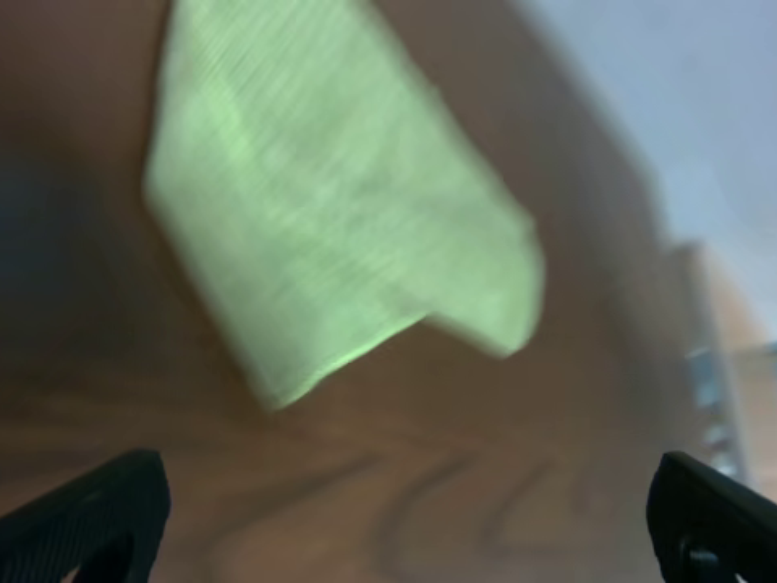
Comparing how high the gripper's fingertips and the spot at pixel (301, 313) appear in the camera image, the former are lower.
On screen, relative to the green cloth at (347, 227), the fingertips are lower.
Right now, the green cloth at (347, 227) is 18.5cm from the gripper tips.
